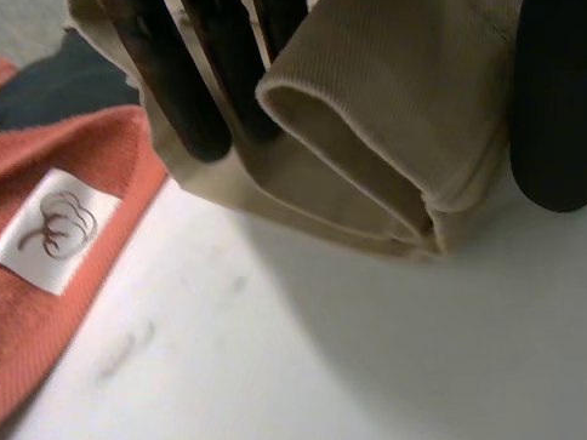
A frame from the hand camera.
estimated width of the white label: 3.3 cm
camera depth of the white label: 19.9 cm
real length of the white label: 4.8 cm
